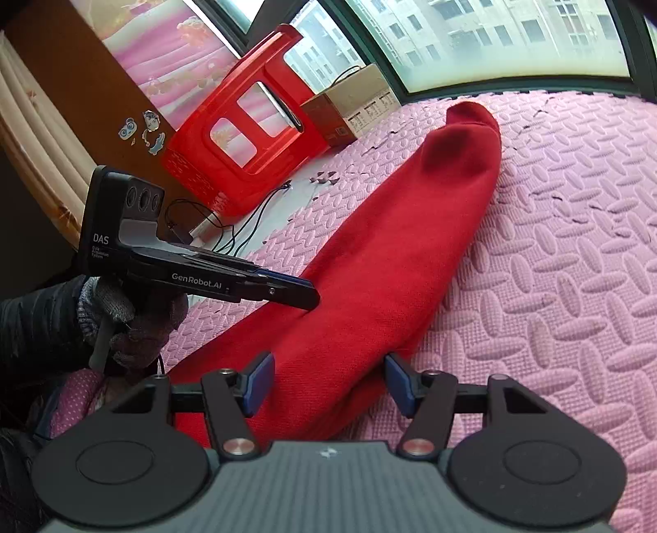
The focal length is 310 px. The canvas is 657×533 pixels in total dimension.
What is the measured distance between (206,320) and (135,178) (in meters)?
0.249

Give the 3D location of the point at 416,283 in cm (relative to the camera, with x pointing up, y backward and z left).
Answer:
(0.0, -18.2, -5.5)

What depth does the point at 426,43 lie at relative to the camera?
47.9 centimetres

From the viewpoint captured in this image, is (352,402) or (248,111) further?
(248,111)

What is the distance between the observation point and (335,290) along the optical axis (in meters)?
0.237

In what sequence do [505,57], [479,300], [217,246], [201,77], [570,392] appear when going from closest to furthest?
[570,392]
[479,300]
[505,57]
[217,246]
[201,77]

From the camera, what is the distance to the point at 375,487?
0.141ft

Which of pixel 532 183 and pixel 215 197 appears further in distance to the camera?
pixel 215 197

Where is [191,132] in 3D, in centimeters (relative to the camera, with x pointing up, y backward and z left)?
(35.1, -59.3, 31.6)

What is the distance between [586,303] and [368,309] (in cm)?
13.7

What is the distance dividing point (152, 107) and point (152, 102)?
0.022m

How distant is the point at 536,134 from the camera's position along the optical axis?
0.850 feet

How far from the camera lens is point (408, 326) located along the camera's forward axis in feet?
0.549

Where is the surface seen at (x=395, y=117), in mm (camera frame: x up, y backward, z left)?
(368, -591, -150)

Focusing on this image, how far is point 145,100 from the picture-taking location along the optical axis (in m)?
0.818

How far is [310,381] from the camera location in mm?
154

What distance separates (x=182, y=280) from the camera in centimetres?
18.5

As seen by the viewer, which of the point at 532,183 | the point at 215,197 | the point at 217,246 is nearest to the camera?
the point at 532,183

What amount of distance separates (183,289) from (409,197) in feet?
0.669

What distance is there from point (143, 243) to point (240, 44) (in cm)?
121.5

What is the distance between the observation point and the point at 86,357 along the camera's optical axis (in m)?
0.231

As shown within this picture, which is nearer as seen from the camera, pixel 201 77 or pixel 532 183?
pixel 532 183

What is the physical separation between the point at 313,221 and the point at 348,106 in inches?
14.13
